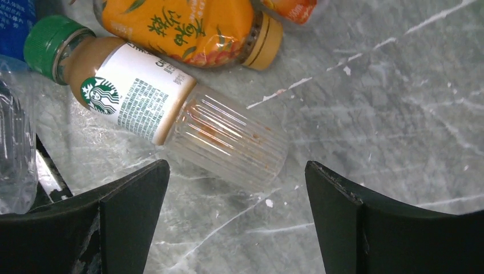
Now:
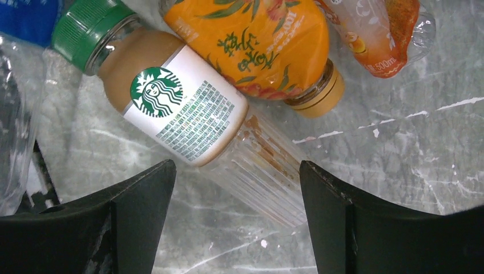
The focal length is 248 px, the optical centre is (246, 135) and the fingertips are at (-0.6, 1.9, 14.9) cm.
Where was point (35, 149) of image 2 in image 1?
[44, 155]
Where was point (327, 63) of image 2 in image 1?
[256, 12]
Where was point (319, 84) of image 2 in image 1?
[254, 33]
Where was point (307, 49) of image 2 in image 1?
[225, 5]
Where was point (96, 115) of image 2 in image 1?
[85, 114]
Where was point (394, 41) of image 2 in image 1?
out of view
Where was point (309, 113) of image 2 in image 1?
[260, 65]
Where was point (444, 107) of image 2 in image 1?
[413, 29]
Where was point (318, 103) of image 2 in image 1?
[260, 52]
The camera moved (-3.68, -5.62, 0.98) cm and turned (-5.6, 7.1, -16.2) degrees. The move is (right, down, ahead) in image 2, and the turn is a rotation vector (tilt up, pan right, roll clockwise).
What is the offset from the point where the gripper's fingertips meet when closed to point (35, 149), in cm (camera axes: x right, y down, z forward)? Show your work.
Same point in image 1: (44, 155)
Lens distortion: small
With the camera's turn undone = (44, 155) rotated by (5.6, -7.1, 16.2) degrees = (-9, 63)
Parallax in y = 63 - 149 = -86 px
Pixels from centre = 63 - 135 = -72 px
Depth = (focal length × move down - pixels from centre × move ahead) / parallax = (248 × (-5.62) - (-72) × 0.98) / (-86) = (-1393.76 - (-70.56)) / (-86) = -1323.2 / (-86) = 15.4 cm
Right of the camera ≈ -13.3 cm
Down from the camera ≈ 0.9 cm
From the fingertips = (right, down, depth) - fingertips = (-13.3, 0.9, 15.4) - (-0.6, 1.9, 14.9) = (-12.7, -1.0, 0.5) cm
Between the fingers? no
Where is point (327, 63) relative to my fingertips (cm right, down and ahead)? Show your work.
Same point in image 1: (256, 12)
Lens distortion: small
With the camera's turn undone = (256, 12) rotated by (5.6, -7.1, 16.2) degrees = (264, -15)
Parallax in y = -15 - 63 = -78 px
Pixels from centre = -15 - 135 = -150 px
Depth = (focal length × move down - pixels from centre × move ahead) / parallax = (248 × (-5.62) - (-150) × 0.98) / (-78) = (-1393.76 - (-147)) / (-78) = -1246.76 / (-78) = 16.0 cm
Right of the camera = (x - centre x) × depth / focal length = (327 - 246) × 16.0 / 248 = 5.2 cm
Down from the camera = (y - centre y) × depth / focal length = (63 - 135) × 16.0 / 248 = -4.6 cm
From the fingertips = (right, down, depth) - fingertips = (5.2, -4.6, 16.0) - (-0.6, 1.9, 14.9) = (5.8, -6.5, 1.1) cm
Between the fingers? no
